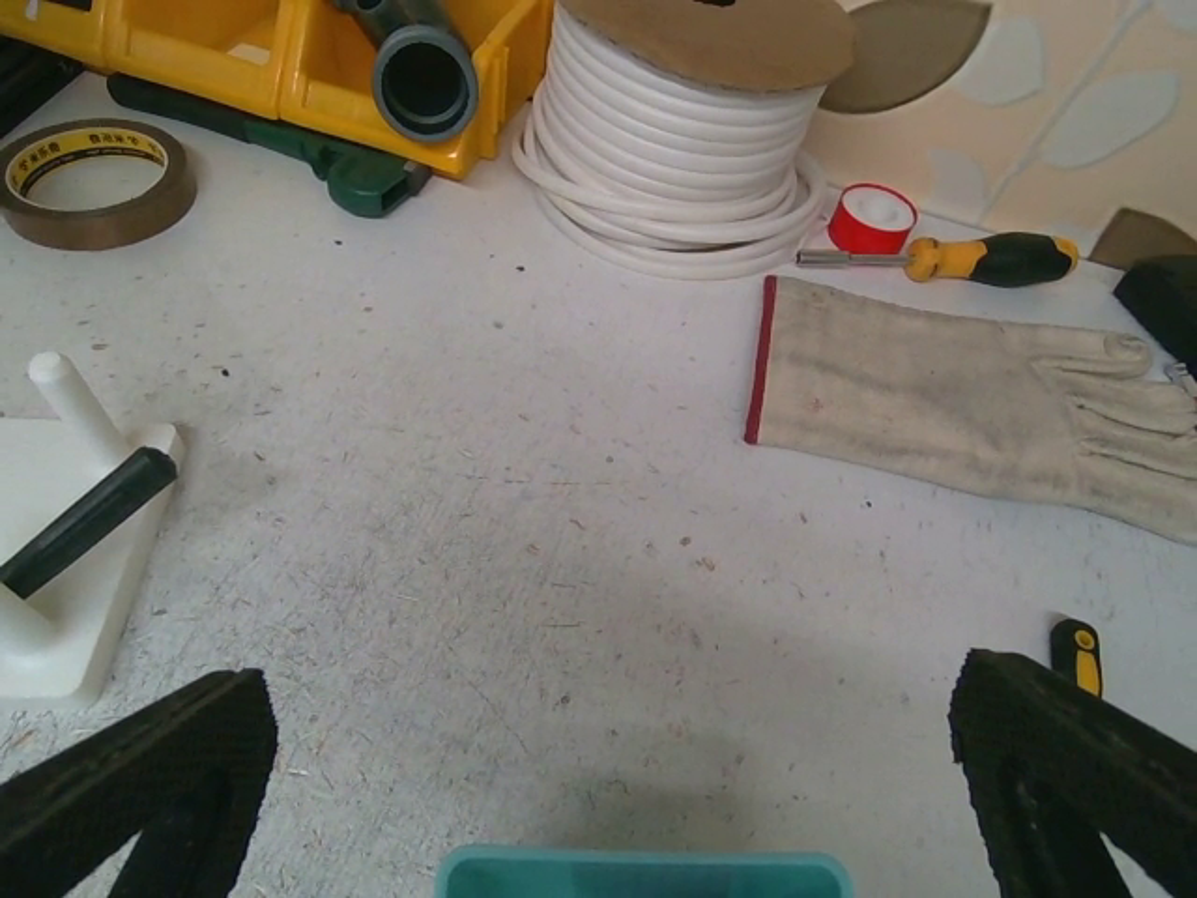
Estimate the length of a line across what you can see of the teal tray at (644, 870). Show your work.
True size ≈ 10.6 cm
Edge pixels: (438, 870), (846, 870)
Size in the image = 846 - 438 = 408 px
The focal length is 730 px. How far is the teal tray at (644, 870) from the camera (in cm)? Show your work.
Distance = focal length × true size / size in the image = 730 × 10.6 / 408 = 19.0 cm
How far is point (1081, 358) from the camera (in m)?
0.407
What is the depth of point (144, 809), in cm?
7.1
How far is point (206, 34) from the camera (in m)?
0.491
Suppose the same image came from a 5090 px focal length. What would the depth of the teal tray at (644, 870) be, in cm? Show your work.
Distance = focal length × true size / size in the image = 5090 × 10.6 / 408 = 132.2 cm
